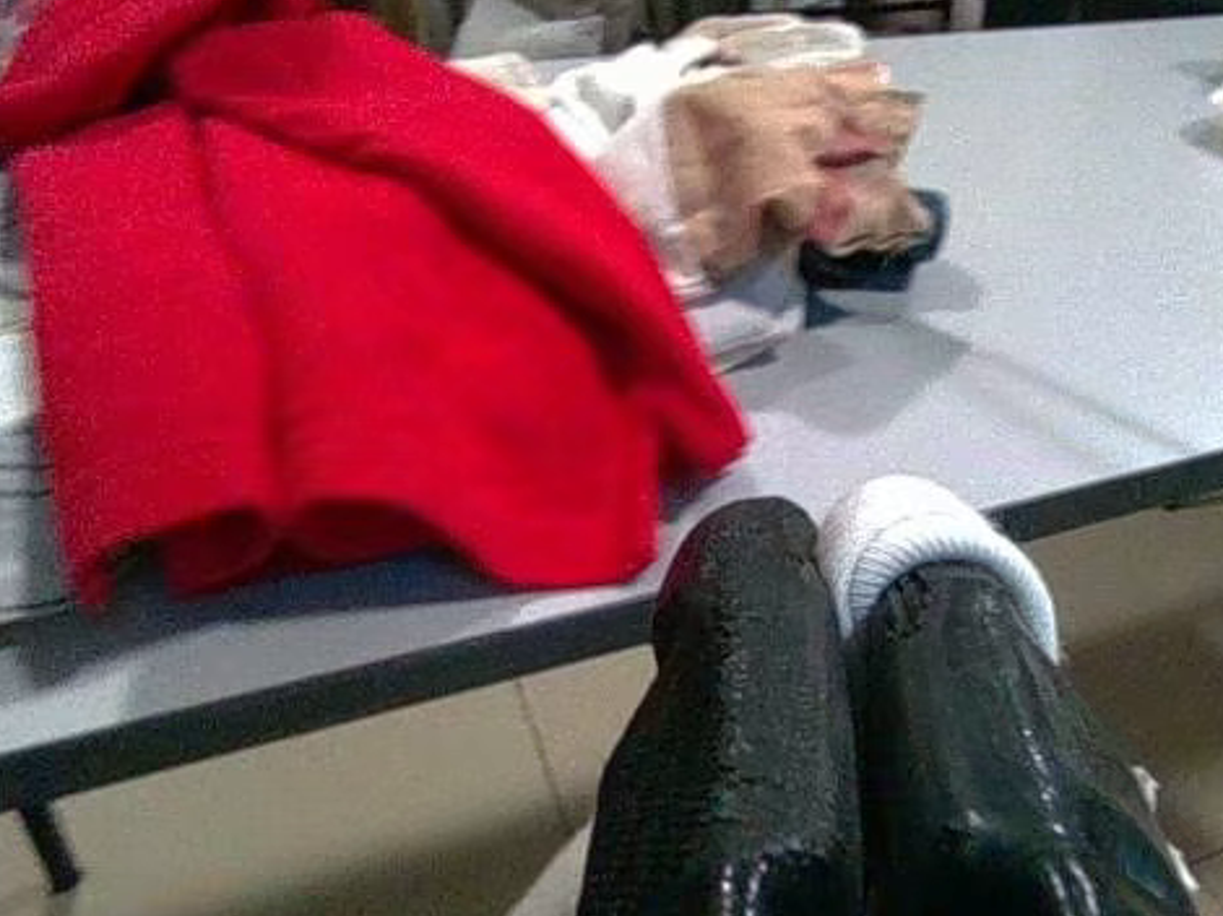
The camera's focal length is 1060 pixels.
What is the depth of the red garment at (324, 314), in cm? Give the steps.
True span ≈ 15.7 cm
Opposite edges: (40, 349), (660, 274)
Apparent span = √((660 − 40)² + (349 − 274)²) = 625 px
Depth = focal length × true span / apparent span = 1060 × 15.7 / 625 = 26.6 cm
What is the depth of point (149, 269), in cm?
26.2
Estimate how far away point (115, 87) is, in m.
0.352
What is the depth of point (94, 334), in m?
0.241
